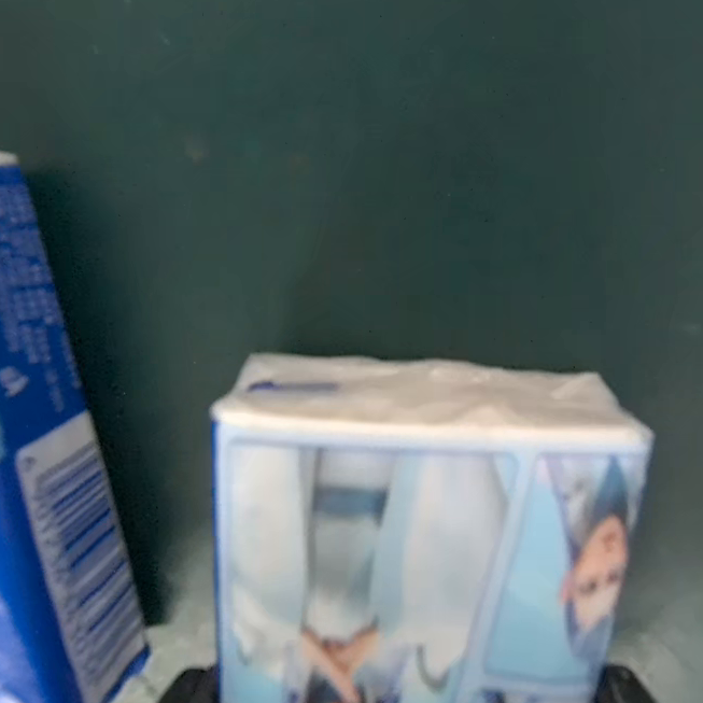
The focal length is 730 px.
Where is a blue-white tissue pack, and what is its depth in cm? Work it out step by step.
Position in the image: (425, 493)
Edges: (219, 660), (601, 664)
Span in pixels = √((601 − 219)² + (664 − 660)²) = 382 px
Physical span ≈ 4.1 cm
Distance = focal length × physical span ÷ span in pixels = 730 × 4.1 ÷ 382 = 7.8 cm
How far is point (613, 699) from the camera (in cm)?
8.7
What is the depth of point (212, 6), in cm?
10.7
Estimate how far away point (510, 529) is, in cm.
7.5
